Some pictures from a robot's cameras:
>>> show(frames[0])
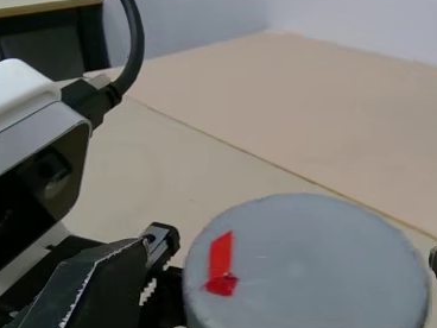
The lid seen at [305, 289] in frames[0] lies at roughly 9 cm from the camera.
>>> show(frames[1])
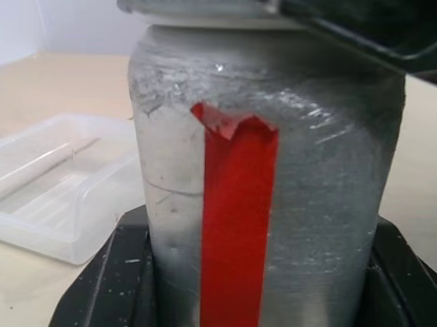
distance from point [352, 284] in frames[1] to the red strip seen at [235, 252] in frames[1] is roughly 2 cm
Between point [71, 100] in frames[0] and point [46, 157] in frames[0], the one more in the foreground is point [46, 157] in frames[0].
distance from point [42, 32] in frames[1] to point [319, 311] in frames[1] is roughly 82 cm
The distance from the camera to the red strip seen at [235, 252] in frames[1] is 6 cm.
